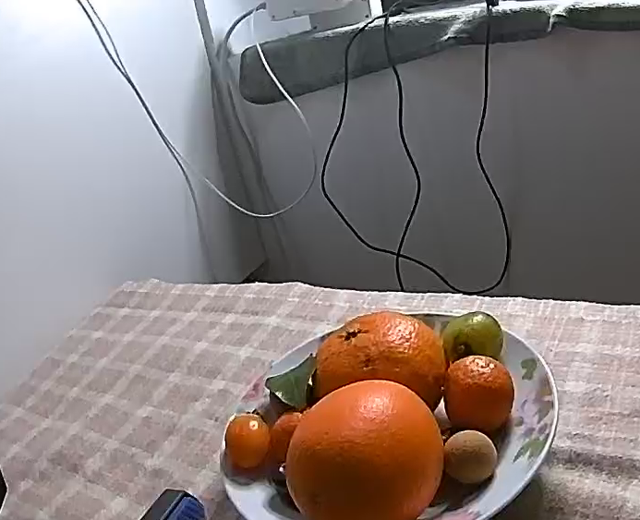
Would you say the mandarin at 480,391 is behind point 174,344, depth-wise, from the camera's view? No.
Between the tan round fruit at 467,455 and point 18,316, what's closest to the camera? In the depth comparison of the tan round fruit at 467,455 and point 18,316, the closer one is the tan round fruit at 467,455.
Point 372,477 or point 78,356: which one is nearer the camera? Of point 372,477 and point 78,356, the lower depth value goes to point 372,477.
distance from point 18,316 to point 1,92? Going straight from point 18,316 to point 1,92 covers 9.1 inches.
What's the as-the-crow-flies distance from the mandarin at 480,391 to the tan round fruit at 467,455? The tan round fruit at 467,455 lies at a distance from the mandarin at 480,391 of about 1.4 inches.
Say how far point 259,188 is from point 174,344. The vector from point 259,188 to point 174,344 has a length of 16.0 inches.
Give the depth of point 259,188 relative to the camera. The camera depth at point 259,188 is 33.1 inches.
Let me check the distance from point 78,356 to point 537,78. The distance separating point 78,356 and point 537,78 is roughly 21.6 inches.
